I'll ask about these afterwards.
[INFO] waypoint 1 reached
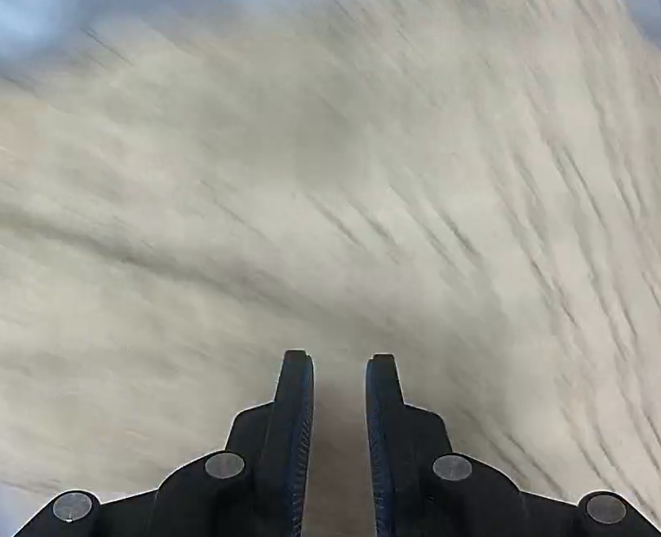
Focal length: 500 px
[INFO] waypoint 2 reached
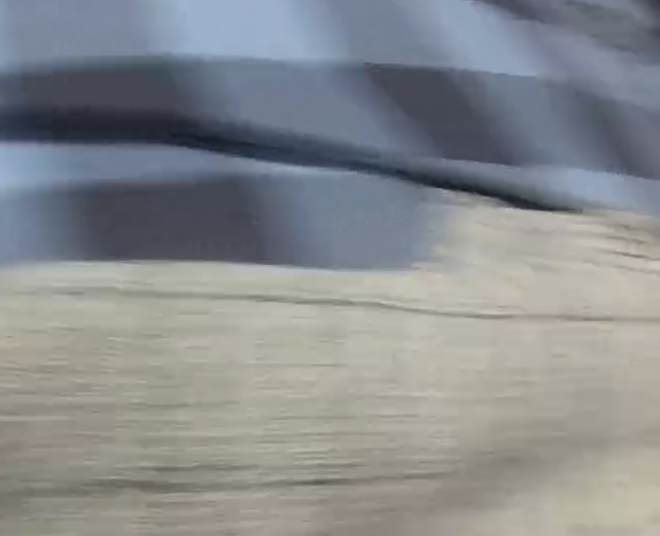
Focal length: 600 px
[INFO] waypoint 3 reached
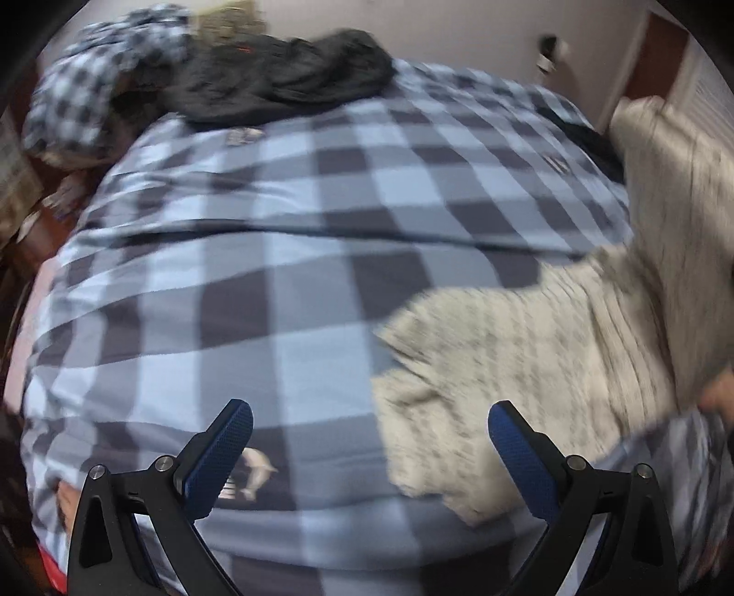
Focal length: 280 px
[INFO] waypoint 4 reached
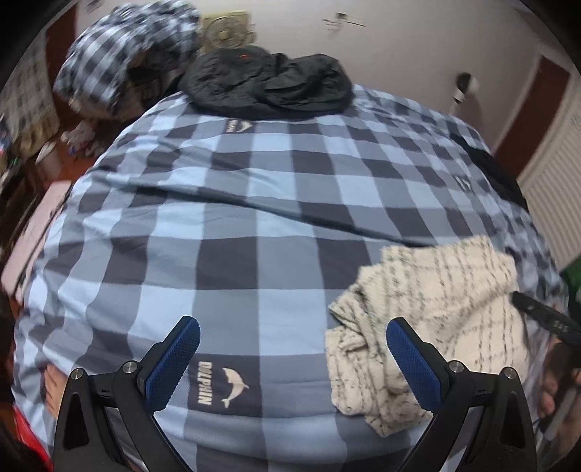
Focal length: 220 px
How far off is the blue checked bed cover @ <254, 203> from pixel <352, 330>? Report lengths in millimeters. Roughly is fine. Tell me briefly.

My estimate is 235 millimeters.

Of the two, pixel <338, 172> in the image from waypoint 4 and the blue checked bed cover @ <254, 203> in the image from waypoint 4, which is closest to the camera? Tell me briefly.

Pretty sure it's the blue checked bed cover @ <254, 203> in the image from waypoint 4.

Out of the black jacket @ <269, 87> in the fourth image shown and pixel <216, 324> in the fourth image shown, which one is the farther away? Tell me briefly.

The more distant is the black jacket @ <269, 87> in the fourth image shown.

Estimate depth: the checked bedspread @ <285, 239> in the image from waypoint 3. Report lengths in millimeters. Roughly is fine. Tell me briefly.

It's roughly 299 millimeters from the lens.

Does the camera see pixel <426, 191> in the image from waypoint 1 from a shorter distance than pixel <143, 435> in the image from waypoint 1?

No

